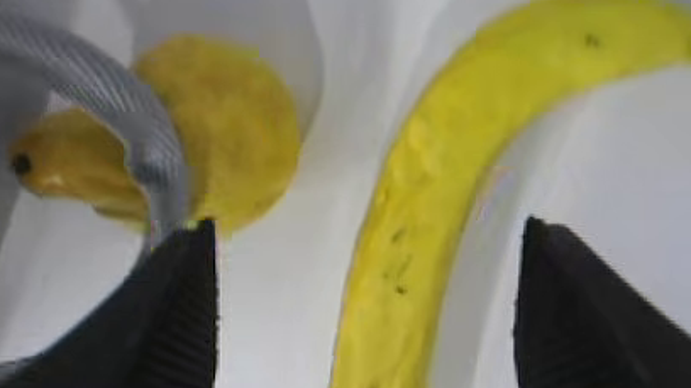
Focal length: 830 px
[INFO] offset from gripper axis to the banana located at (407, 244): Right 1.7 centimetres; down 8.4 centimetres
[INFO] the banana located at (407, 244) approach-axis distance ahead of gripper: 13.6 centimetres
